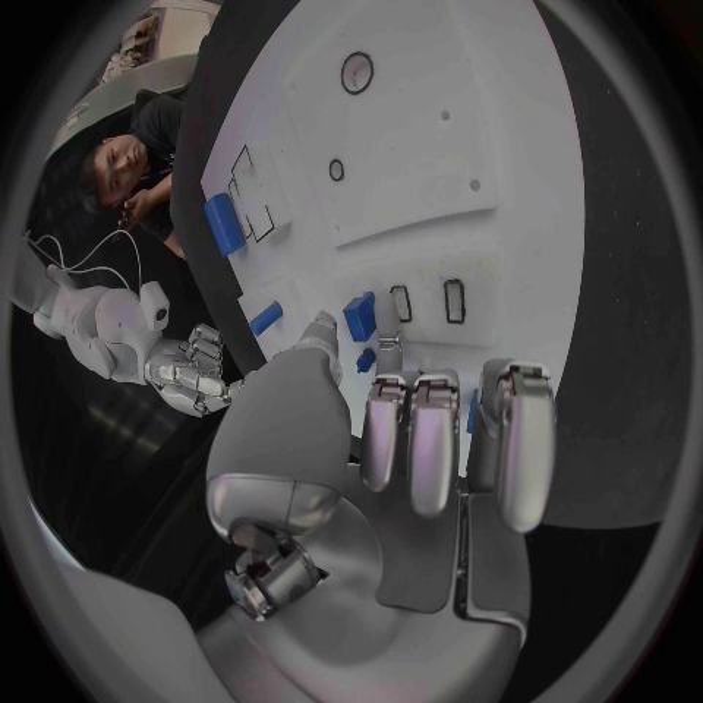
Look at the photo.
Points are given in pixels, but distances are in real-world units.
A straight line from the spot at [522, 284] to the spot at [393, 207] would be 8.3 centimeters long.
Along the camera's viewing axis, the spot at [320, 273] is 17.6 centimeters out.
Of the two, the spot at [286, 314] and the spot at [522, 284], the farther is the spot at [286, 314].
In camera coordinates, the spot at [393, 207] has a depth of 10.3 centimeters.
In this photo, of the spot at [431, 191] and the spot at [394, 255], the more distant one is the spot at [394, 255].
